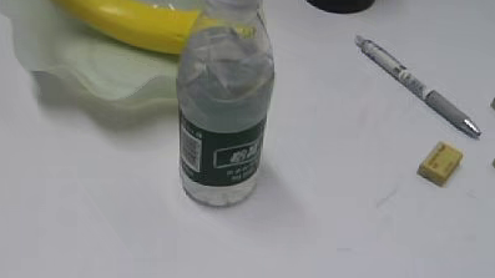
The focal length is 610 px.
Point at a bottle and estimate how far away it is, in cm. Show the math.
Location: (225, 81)
Opposite edges: (179, 71), (272, 88)
Size in the image = √((272 − 179)² + (88 − 71)²) = 95 px
True size ≈ 5.6 cm
Distance = focal length × true size / size in the image = 610 × 5.6 / 95 = 36.0 cm
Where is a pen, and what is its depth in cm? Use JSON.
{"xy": [370, 50], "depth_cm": 55.2}
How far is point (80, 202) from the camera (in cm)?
43.2
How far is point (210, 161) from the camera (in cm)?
39.4
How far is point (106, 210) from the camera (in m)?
0.429
